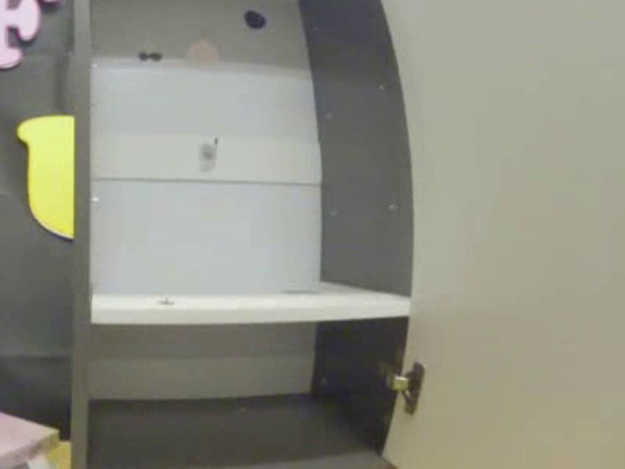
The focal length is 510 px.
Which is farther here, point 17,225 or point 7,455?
point 17,225

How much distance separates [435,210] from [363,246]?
18.4 centimetres

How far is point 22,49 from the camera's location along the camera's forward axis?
101.2 cm

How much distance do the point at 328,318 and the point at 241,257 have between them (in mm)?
295

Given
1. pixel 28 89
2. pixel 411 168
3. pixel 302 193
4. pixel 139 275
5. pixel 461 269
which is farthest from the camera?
pixel 28 89

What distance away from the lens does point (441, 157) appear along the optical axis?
0.533 metres

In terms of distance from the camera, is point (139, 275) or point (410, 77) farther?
point (139, 275)

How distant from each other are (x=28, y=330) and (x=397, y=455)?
77.4cm

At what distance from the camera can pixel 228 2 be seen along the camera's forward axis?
31.58 inches

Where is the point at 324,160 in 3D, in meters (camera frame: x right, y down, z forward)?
(0.024, -0.134, 0.826)

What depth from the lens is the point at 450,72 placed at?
50.0cm

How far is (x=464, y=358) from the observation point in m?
0.478

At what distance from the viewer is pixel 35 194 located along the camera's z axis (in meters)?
0.935

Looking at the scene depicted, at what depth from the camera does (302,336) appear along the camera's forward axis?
31.82 inches

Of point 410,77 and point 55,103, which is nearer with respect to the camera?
point 410,77

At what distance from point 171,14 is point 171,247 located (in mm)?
447

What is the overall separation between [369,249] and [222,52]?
1.414ft

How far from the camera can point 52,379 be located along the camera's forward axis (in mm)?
885

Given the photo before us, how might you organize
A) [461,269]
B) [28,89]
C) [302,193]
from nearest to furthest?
1. [461,269]
2. [302,193]
3. [28,89]

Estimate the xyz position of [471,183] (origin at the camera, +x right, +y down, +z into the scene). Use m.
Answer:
(0.168, -0.054, 0.492)

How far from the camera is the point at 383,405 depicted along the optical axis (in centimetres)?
60.8

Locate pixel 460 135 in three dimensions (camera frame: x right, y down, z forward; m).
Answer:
(0.165, -0.108, 0.502)

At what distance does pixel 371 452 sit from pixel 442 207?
33.2 cm
